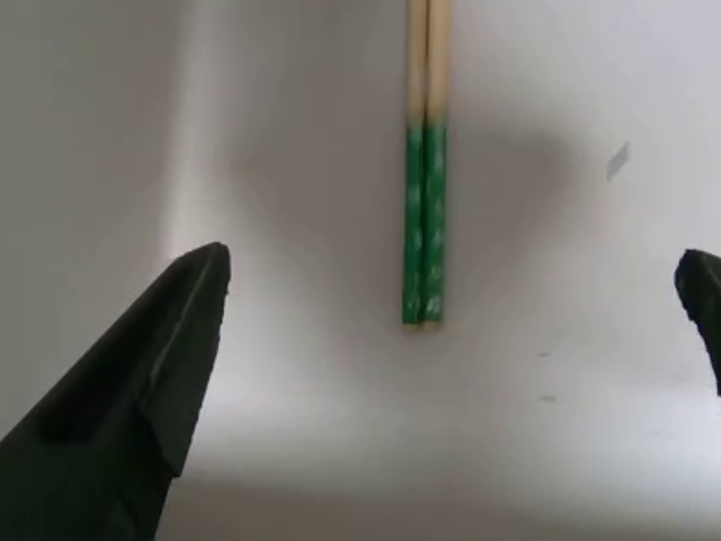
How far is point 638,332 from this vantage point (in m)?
0.218

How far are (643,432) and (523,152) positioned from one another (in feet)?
0.383

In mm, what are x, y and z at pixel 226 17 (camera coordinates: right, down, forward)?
(-50, -96, 231)

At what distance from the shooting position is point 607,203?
0.730 feet

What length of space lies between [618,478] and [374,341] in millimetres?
106

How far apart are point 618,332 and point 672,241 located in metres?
0.041

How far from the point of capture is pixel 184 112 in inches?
8.92

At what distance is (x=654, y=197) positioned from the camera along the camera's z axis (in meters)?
0.220

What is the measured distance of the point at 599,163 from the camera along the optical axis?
0.223 meters

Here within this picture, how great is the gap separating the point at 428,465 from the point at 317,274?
0.085 metres

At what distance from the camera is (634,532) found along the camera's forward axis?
0.705ft

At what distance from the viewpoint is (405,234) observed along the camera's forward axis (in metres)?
0.227

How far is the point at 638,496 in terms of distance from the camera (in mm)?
215

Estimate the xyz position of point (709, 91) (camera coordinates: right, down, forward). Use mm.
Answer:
(135, -70, 220)

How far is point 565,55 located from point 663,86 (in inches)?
1.58

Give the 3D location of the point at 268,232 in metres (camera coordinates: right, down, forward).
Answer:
(-0.035, -0.015, 0.233)

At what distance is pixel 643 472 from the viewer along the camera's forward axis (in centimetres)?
21.5

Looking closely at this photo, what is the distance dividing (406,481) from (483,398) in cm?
4.4
